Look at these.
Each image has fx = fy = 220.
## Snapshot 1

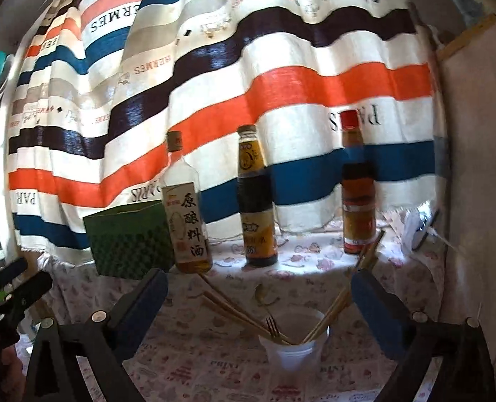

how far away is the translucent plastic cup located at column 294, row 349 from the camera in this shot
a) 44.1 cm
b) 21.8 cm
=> b
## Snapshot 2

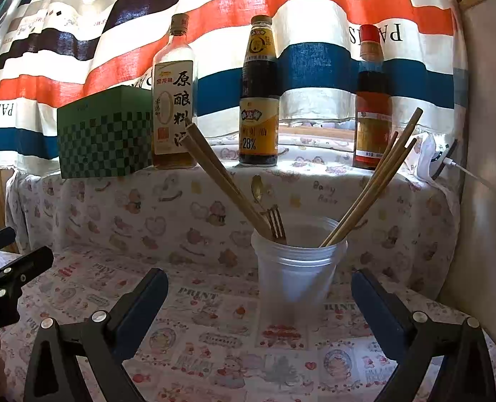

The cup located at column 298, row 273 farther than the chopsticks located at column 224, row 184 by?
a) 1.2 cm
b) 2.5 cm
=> b
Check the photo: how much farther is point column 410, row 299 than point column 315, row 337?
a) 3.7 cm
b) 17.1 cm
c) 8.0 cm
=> a
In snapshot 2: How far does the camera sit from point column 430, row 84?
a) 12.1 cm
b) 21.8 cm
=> b
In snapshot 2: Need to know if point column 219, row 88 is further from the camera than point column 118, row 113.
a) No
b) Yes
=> b
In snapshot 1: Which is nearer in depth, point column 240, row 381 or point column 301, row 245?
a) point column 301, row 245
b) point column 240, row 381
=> b
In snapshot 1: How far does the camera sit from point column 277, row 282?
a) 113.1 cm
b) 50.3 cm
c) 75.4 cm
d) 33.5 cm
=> d
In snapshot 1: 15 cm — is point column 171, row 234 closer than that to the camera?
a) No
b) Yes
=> a
